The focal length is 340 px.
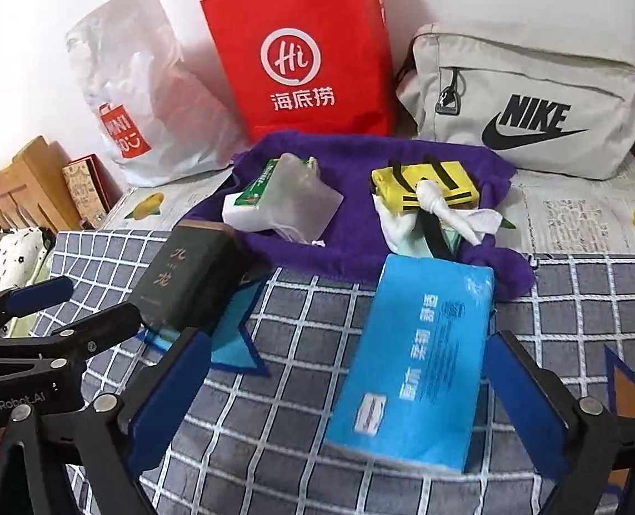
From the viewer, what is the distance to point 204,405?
0.907 feet

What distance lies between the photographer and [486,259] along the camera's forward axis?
269mm

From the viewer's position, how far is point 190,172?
0.521m

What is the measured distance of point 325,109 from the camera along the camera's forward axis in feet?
1.469

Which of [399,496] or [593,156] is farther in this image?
[593,156]

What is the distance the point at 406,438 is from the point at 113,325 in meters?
0.170

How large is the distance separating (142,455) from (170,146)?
494 mm

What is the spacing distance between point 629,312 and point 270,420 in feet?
1.111

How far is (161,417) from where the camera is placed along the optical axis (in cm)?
8.0

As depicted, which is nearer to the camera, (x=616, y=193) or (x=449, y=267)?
(x=449, y=267)

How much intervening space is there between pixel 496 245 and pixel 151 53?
19.82 inches

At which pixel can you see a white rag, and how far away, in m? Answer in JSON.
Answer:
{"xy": [449, 211], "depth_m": 0.290}

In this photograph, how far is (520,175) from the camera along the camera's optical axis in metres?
0.375

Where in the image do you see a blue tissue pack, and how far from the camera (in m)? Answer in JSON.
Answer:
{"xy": [417, 363], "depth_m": 0.204}

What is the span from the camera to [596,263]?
0.251m

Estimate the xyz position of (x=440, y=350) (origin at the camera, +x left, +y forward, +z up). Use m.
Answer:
(-0.078, 0.206, -0.061)

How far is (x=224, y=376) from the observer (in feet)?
0.966

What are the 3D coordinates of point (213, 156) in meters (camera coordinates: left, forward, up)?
(0.169, 0.514, 0.160)

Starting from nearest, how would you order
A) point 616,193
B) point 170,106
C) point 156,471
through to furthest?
1. point 156,471
2. point 616,193
3. point 170,106
